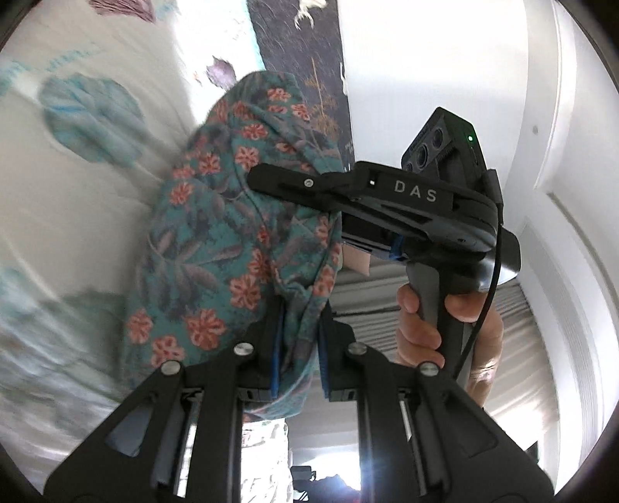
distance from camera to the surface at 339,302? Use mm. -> 1623
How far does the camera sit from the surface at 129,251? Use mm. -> 128
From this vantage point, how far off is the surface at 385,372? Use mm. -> 65
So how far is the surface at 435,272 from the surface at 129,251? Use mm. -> 190
